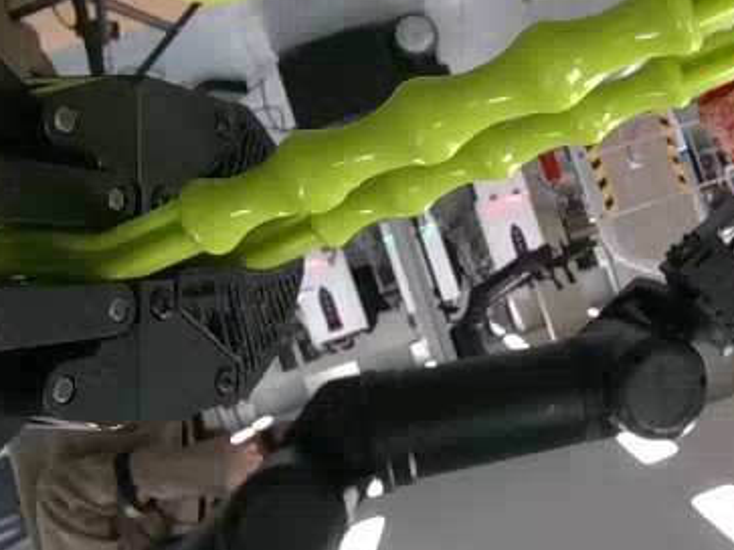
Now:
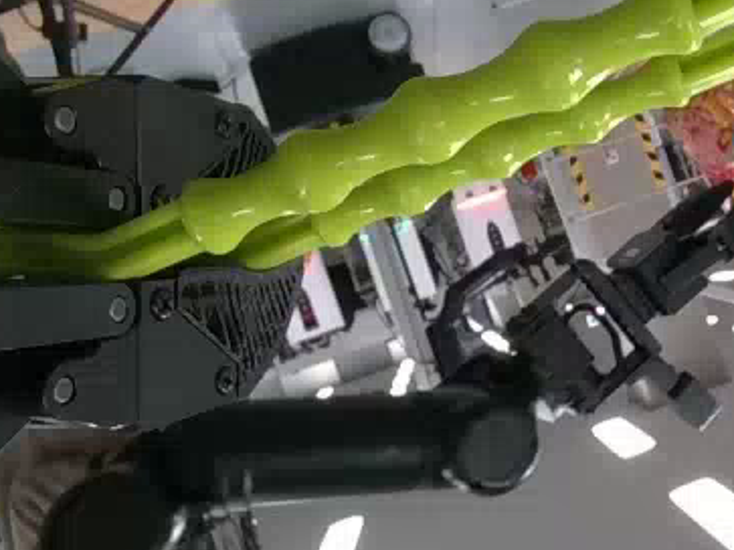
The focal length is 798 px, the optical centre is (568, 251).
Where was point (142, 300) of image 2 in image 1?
on the gripper
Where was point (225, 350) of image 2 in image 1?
on the gripper
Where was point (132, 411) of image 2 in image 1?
on the gripper
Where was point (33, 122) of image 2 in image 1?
on the gripper
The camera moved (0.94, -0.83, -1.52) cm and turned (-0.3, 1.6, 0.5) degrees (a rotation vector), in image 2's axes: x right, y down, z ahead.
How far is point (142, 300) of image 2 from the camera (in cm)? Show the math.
Same point in image 1: it moves with the camera, so can't triangulate
Estimated depth ≈ 15.3 cm
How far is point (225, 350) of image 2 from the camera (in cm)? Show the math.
Same point in image 1: it moves with the camera, so can't triangulate
Estimated depth ≈ 17.5 cm
